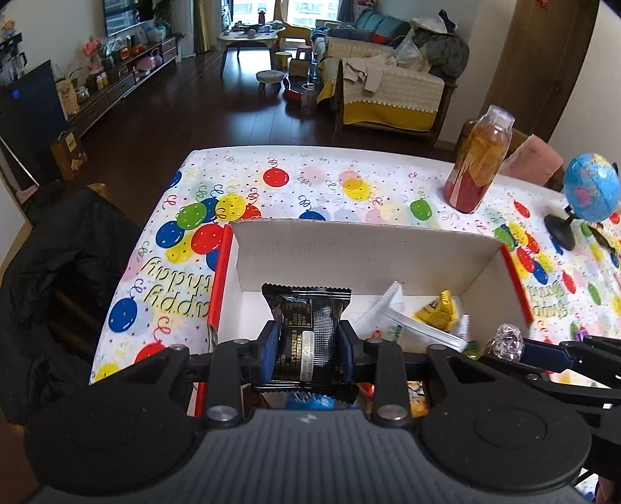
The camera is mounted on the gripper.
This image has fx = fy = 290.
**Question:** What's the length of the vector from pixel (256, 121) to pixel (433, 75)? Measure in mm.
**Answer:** approx 1351mm

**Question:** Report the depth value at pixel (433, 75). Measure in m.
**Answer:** About 1.560m.

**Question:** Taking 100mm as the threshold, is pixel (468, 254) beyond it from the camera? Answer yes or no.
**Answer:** Yes

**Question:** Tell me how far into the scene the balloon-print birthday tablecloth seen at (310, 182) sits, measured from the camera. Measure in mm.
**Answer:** The depth is 446mm.

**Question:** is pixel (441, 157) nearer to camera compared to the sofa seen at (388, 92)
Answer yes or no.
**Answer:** No

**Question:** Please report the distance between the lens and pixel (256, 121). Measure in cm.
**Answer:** Pixel (256, 121) sits about 202.9cm away.

